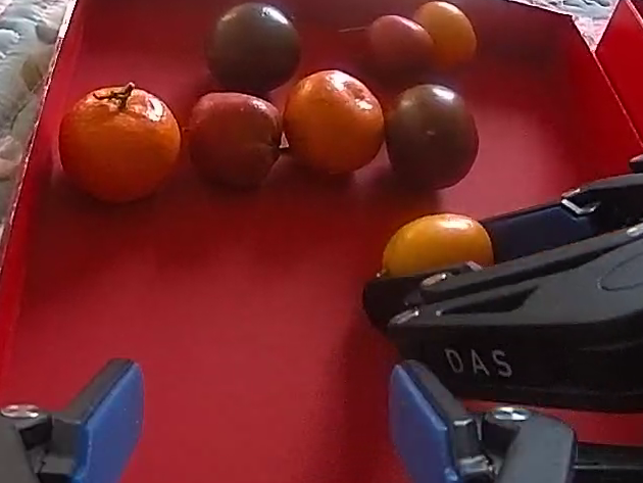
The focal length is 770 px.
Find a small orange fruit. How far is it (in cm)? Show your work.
Location: (116, 136)
Edges: (77, 184), (160, 101)
Apparent size = sqrt((160 - 77)^2 + (184 - 101)^2) = 117 px
Actual size: about 4.0 cm
Distance = focal length * actual size / apparent size = 770 * 4.0 / 117 = 26.3 cm
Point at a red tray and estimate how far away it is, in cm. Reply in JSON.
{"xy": [264, 473], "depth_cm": 20.7}
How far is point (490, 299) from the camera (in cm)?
16.6
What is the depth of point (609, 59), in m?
0.33
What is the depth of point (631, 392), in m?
0.13
